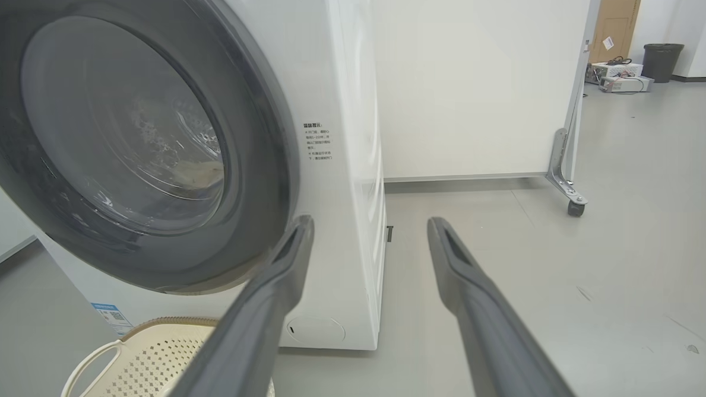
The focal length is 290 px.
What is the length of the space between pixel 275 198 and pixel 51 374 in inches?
25.83

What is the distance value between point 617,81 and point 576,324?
7.186ft

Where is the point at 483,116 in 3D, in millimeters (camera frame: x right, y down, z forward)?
(379, -239, 845)

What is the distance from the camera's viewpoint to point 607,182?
93.6 cm

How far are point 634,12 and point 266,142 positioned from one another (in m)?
3.156

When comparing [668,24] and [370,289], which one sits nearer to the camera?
[370,289]

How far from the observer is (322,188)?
344 millimetres

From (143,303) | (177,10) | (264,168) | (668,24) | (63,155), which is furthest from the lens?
(668,24)

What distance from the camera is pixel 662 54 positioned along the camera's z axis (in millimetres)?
1951

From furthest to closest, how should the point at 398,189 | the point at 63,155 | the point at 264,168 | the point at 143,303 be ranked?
the point at 398,189
the point at 143,303
the point at 63,155
the point at 264,168

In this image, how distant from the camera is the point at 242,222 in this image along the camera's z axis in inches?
13.83

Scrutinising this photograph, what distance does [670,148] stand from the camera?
1093 millimetres

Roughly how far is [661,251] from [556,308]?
0.346 m

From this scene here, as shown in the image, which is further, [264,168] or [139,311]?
[139,311]

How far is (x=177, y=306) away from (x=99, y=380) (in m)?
0.137

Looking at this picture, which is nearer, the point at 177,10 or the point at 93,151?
the point at 177,10

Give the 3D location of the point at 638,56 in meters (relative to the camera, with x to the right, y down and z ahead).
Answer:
(2.313, -1.151, 2.230)

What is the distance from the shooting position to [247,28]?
27.0cm

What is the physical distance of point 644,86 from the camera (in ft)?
6.120

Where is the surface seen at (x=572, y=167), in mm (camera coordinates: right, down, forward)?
(694, -100, 906)

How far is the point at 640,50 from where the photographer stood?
2.211m

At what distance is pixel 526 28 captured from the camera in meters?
0.717

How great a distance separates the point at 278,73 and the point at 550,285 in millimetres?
667
